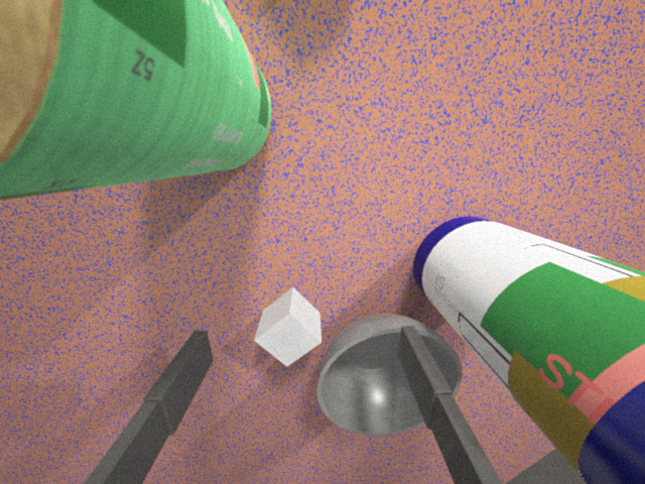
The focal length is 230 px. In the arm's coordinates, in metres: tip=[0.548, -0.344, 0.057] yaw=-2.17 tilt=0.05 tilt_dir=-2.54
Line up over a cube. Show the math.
Cube: pixel (289, 328)
Going straight down, the gripper lands at: (306, 295)
Gap right in the image: about -0.009 m
Gap up in the image: about -0.004 m
Image right, in the arm's axes = (cos(yaw), sin(yaw)) = (cos(-2.17), sin(-2.17)) = (-0.564, -0.826)
Image up, in the arm's axes = (-sin(yaw), cos(yaw)) = (0.826, -0.564)
Move = gap right * image right + gap up * image up = -0.009 * (-0.564, -0.826) + (-0.004) * (0.826, -0.564) = (0.002, 0.010) m
Target = tip + move = (0.548, -0.344) + (0.002, 0.010) = (0.550, -0.334) m
Distance to move = sqrt(0.002^2 + 0.010^2) = 0.010 m
Lined up before the move (within 0.02 m)? 0.010 < 0.02, so yes
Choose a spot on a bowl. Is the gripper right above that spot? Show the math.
Bowl: pixel (378, 376)
Going straight down, the gripper lands at: (306, 295)
Gap right in the image: about 0.057 m
Gap up in the image: about -0.077 m
Image right, in the arm's axes = (cos(yaw), sin(yaw)) = (cos(-2.17), sin(-2.17)) = (-0.564, -0.826)
Image up, in the arm's axes = (-sin(yaw), cos(yaw)) = (0.826, -0.564)
Move = gap right * image right + gap up * image up = 0.057 * (-0.564, -0.826) + (-0.077) * (0.826, -0.564) = (-0.096, -0.004) m
Target = tip + move = (0.548, -0.344) + (-0.096, -0.004) = (0.452, -0.348) m
Distance to move = sqrt((-0.096)^2 + (-0.004)^2) = 0.096 m
Lined up (within 0.02 m)? 0.096 >= 0.02, so no
